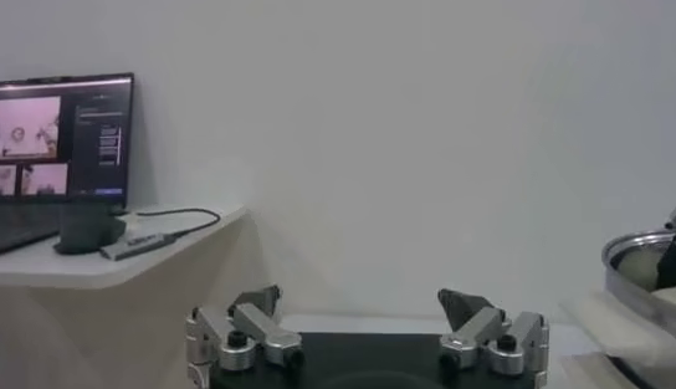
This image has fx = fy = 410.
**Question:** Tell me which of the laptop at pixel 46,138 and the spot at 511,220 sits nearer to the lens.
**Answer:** the spot at 511,220

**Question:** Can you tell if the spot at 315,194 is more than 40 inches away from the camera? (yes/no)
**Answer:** no

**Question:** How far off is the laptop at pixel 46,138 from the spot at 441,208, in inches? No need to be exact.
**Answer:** 29 inches

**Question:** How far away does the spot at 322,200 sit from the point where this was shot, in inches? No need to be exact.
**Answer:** 29 inches

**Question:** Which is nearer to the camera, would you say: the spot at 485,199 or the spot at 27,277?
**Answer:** the spot at 27,277

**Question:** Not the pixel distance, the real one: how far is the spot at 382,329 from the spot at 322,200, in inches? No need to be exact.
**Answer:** 9 inches

